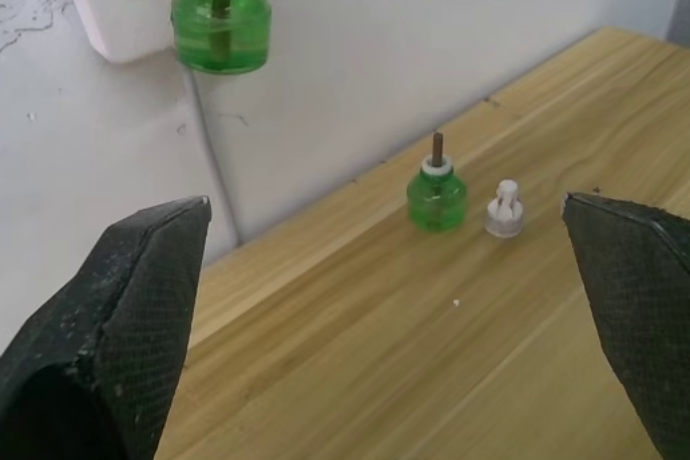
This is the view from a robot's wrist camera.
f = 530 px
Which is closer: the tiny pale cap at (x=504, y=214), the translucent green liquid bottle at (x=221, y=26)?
The translucent green liquid bottle.
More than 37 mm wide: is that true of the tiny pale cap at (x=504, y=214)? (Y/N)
N.
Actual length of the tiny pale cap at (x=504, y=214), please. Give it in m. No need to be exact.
0.04 m.
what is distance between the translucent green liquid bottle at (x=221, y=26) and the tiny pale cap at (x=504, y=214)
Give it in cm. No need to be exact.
24 cm.
